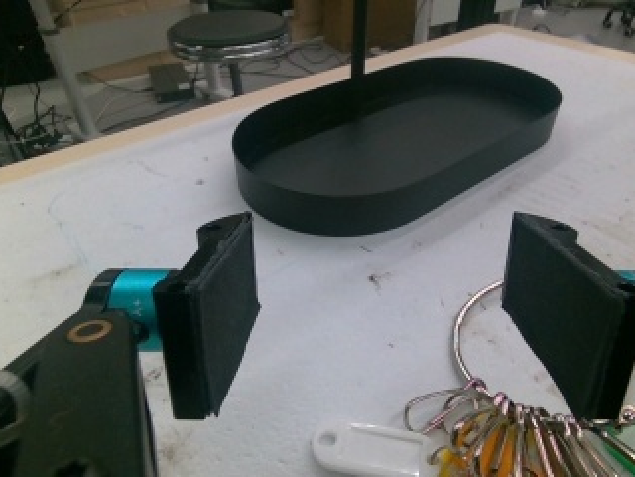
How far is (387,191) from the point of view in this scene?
250mm

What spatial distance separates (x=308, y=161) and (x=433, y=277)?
14.5 cm

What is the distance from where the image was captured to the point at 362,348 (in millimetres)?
202

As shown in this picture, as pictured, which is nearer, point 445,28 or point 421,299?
point 421,299

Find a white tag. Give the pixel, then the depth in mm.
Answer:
(360, 448), 166 mm

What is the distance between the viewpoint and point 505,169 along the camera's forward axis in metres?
0.317

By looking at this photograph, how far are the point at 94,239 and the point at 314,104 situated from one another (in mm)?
201

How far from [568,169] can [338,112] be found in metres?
0.196

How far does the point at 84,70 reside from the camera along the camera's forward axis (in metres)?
1.608

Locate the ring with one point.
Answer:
[477,307]

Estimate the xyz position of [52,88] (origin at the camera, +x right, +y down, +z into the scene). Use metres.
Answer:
(-1.317, -0.748, 2.216)

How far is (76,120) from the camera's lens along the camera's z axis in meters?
1.783

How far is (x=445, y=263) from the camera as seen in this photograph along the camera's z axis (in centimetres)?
24.3

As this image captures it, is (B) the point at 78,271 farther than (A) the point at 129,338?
Yes

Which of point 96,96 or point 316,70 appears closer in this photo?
point 96,96

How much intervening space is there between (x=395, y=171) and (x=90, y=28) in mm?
1660

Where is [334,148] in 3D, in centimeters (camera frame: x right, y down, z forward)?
(1.4, -7.3, 34.9)

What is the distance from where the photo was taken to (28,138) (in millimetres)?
1703

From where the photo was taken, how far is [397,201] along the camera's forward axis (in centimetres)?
25.7
